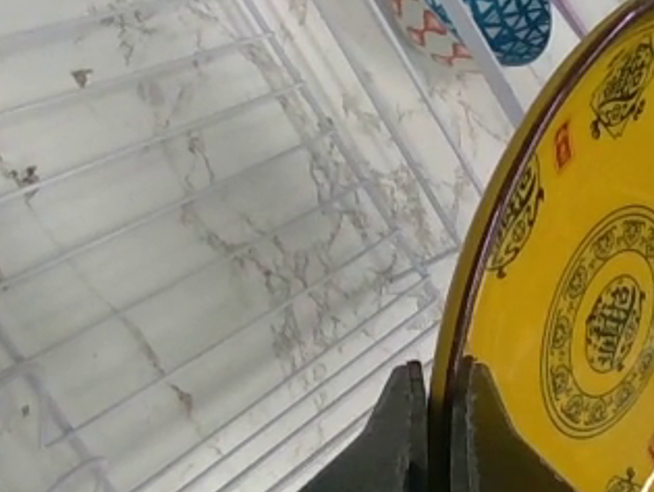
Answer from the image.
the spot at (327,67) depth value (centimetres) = 47
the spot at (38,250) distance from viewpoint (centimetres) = 35
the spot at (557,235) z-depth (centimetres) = 16
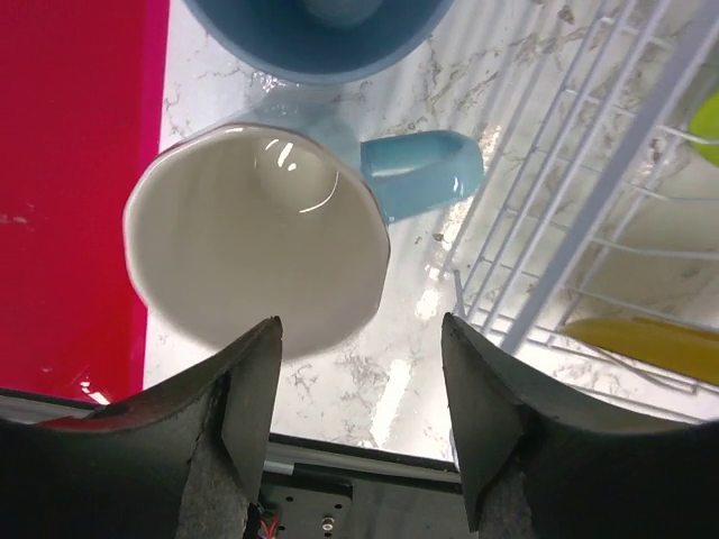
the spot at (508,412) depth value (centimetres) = 8
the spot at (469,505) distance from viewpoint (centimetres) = 11
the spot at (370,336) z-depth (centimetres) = 29
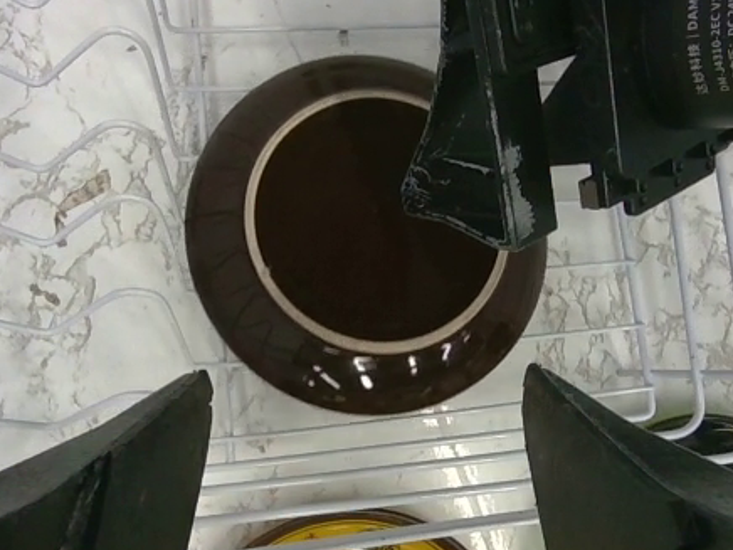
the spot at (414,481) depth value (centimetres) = 30
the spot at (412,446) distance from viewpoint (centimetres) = 30
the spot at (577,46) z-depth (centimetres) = 18
